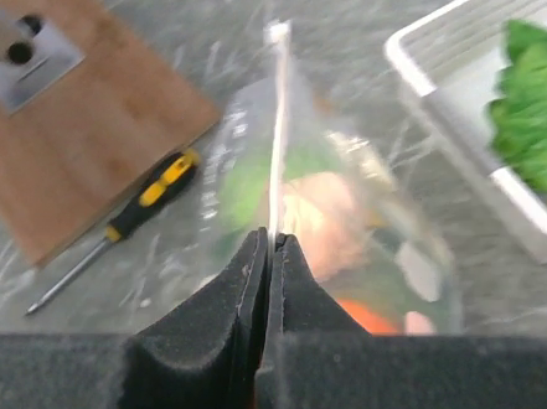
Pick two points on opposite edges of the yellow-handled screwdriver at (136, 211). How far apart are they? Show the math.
Real size ≈ 19.5 cm
Opposite edges: (36, 311), (195, 153)
Size in the image = √((195 - 36)² + (311 - 153)²) = 224 px
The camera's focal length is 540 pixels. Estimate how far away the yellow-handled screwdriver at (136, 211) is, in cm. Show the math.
Distance from the camera = focal length · real size / size in the image = 540 · 19.5 / 224 = 47.0 cm
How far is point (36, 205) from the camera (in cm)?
50.5
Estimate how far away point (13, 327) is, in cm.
46.2
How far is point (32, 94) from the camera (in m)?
0.575
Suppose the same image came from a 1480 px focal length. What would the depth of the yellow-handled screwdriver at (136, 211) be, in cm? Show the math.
Distance from the camera = focal length · real size / size in the image = 1480 · 19.5 / 224 = 128.8 cm
